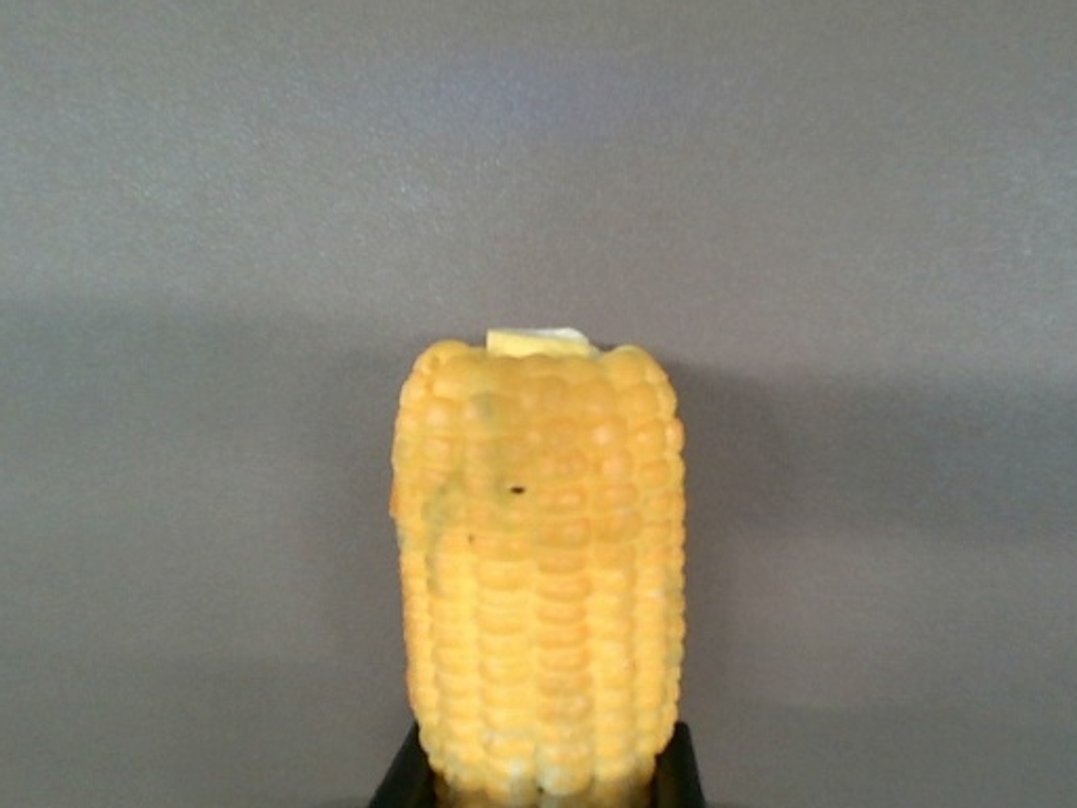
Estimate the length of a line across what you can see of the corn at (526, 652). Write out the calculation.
True span ~ 4.5 cm
Edge pixels: (409, 652), (680, 652)
Span in the image = 680 - 409 = 271 px
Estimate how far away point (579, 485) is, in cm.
12.2
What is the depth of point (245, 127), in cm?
15.1
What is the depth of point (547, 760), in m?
0.13
